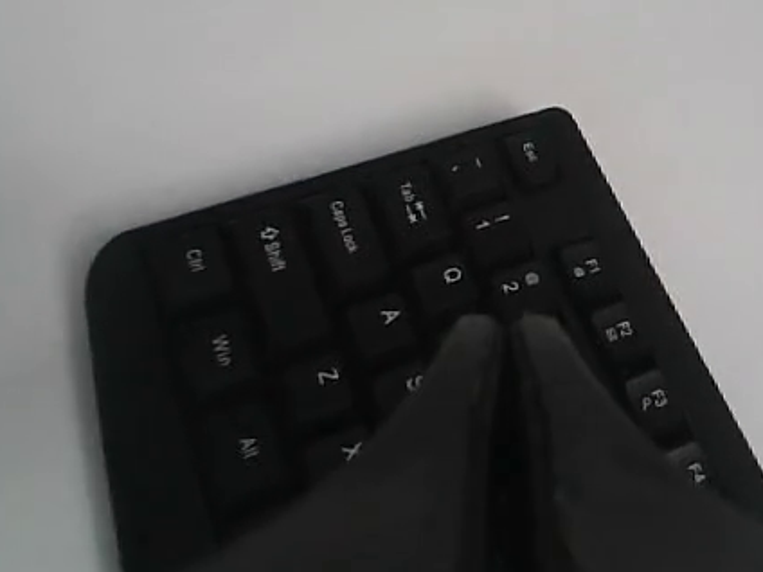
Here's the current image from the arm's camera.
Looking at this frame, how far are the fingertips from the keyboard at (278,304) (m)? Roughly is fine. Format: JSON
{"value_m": 0.11}

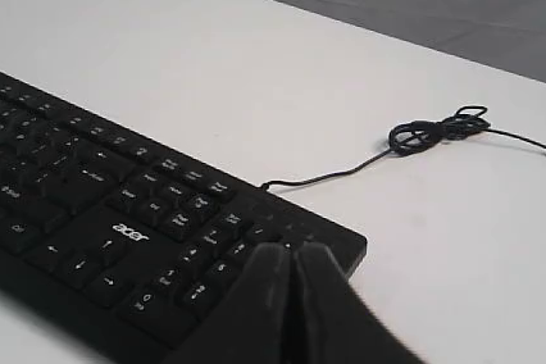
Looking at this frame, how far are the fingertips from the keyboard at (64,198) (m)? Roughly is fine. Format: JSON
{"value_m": 0.28}

